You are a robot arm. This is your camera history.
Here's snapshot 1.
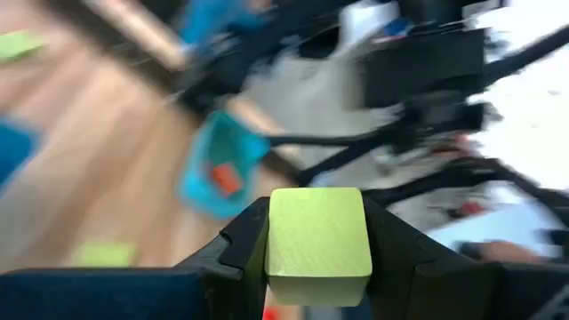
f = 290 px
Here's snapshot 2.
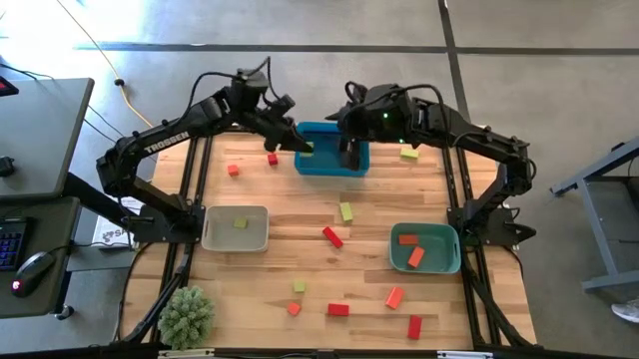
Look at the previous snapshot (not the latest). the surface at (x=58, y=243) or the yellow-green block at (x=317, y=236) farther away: The surface at (x=58, y=243)
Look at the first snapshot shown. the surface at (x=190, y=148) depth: 584 mm
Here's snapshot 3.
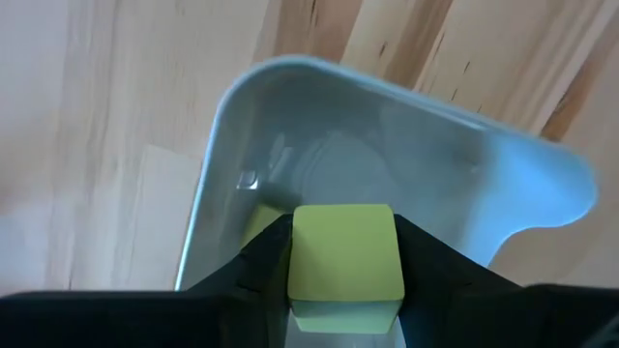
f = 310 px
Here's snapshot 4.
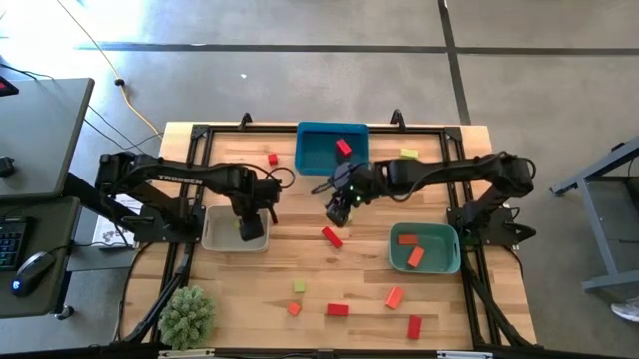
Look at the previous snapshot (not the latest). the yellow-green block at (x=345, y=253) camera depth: 85 mm
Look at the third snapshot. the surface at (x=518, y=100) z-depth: 164 mm
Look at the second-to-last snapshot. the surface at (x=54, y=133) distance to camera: 164 mm
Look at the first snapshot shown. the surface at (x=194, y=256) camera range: 63 mm
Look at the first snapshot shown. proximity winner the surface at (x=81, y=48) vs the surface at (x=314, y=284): The surface at (x=314, y=284)
